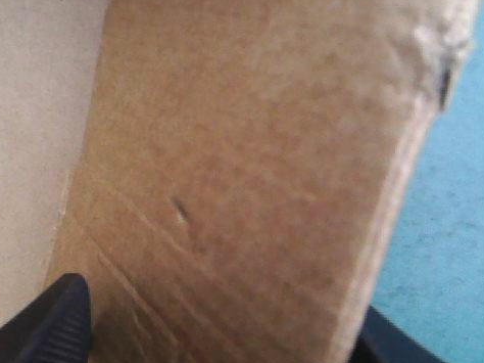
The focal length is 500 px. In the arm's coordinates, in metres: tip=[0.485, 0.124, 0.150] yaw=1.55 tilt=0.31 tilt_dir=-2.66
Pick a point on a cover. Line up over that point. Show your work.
Cover: pixel (242, 151)
Spot straight below the gripper: (200, 311)
Gap right in the picture: about 0.010 m
Gap up in the picture: about 0.040 m
Picture right, in the arm's axes = (cos(yaw), sin(yaw)) = (cos(1.55), sin(1.55)) = (0.021, 1.000)
Picture up, in the arm's axes = (-sin(yaw), cos(yaw)) = (-1.000, 0.021)
Move = gap right * picture right + gap up * picture up = 0.010 * (0.021, 1.000) + 0.040 * (-1.000, 0.021) = (-0.040, 0.011) m
Target = tip + move = (0.485, 0.124) + (-0.040, 0.011) = (0.445, 0.135) m
Length of the move = sqrt((-0.040)^2 + 0.011^2) = 0.041 m
Lined up already (within 0.02 m)? 0.041 >= 0.02, so no
